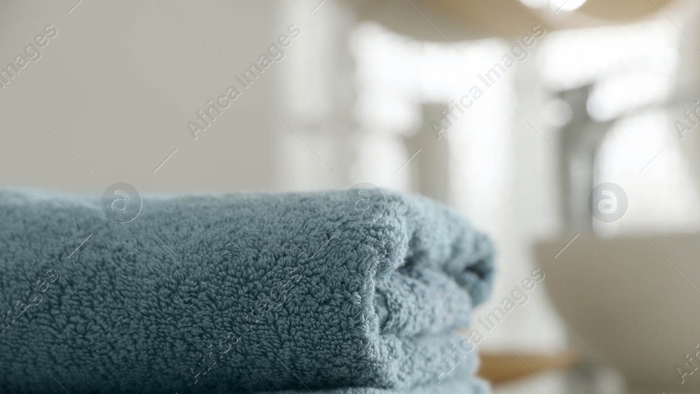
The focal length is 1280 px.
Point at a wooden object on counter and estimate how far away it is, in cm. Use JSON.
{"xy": [522, 365], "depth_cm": 101.6}
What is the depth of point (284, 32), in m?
0.936
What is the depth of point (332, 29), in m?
0.985
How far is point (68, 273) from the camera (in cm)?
59.0
